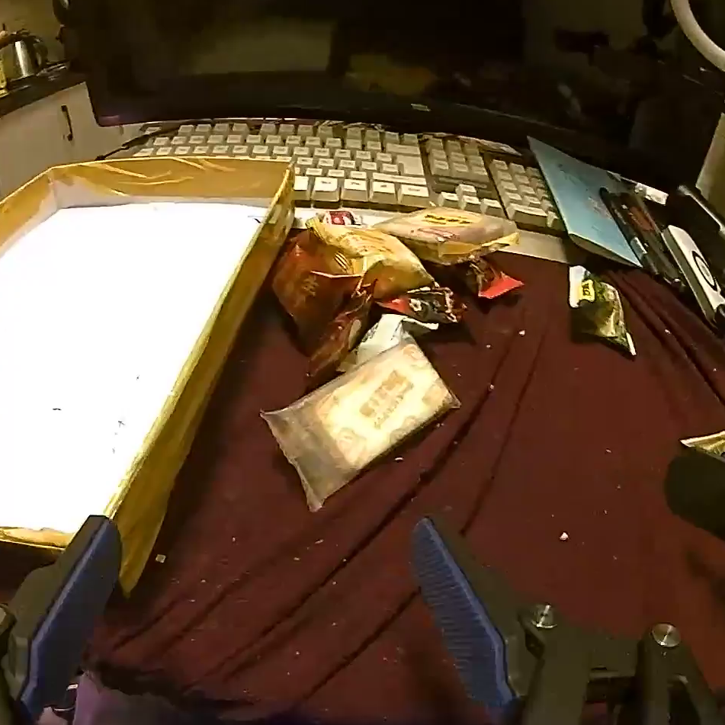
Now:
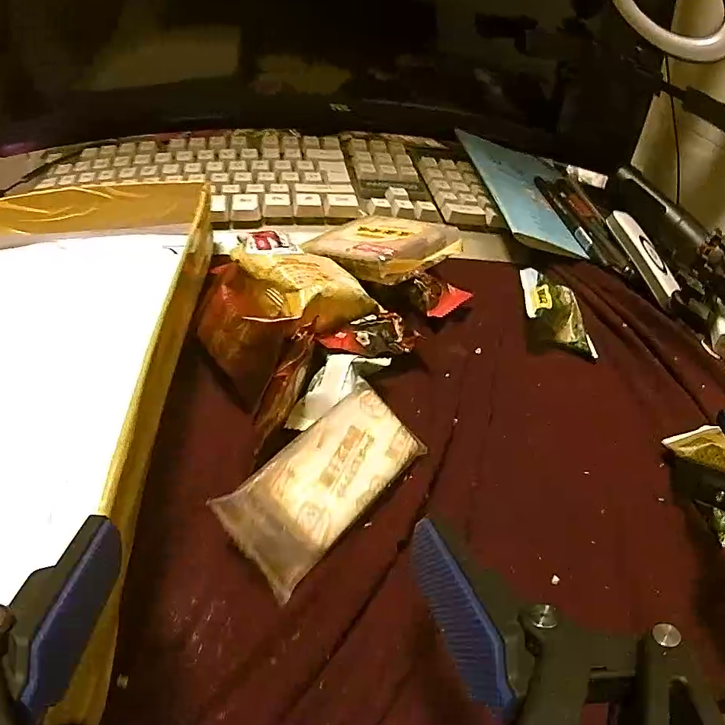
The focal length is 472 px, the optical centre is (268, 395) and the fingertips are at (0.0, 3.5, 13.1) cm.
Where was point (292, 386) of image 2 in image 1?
[347, 334]
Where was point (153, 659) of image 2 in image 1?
[191, 541]
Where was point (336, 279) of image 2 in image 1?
[398, 253]
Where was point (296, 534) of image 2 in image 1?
[333, 452]
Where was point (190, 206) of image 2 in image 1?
[275, 182]
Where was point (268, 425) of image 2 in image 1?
[322, 359]
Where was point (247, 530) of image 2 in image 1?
[291, 443]
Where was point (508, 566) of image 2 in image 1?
[523, 518]
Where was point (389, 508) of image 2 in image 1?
[419, 448]
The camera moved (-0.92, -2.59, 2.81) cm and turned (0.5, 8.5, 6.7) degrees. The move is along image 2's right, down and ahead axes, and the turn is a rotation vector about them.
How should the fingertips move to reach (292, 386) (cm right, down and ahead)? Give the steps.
In image 1: (347, 334)
Lens distortion: small
Without the rotation = (347, 334) rotated by (-0.5, -8.5, -6.7) degrees = (269, 334)
Shift in y = 334 - 386 = -52 px
Pixels from centre = 334 - 395 = -61 px
Depth = (focal length * move down - pixels from centre * move ahead) / shift = (472 * (-2.59) - (-61) * 2.81) / (-52) = (-1222.48 - (-171.41)) / (-52) = -1051.07 / (-52) = 20.2 cm
Right of the camera = (x - centre x) * depth / focal length = (292 - 268) * 20.2 / 472 = 1.0 cm
Down from the camera = (y - centre y) * depth / focal length = (386 - 395) * 20.2 / 472 = -0.4 cm
From the fingertips = (right, down, depth) - fingertips = (1.0, -0.4, 20.2) - (0.0, 3.5, 13.1) = (1.0, -3.9, 7.1) cm
Between the fingers? no
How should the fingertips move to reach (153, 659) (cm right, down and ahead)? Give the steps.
In image 1: (191, 541)
Lens distortion: too large to triangulate
Depth ~ 13.7 cm
Right of the camera ~ -3.8 cm
Down from the camera ~ 8.9 cm
From the fingertips = (right, down, depth) - fingertips = (-3.8, 8.9, 13.7) - (0.0, 3.5, 13.1) = (-3.8, 5.4, 0.6) cm
Between the fingers? no
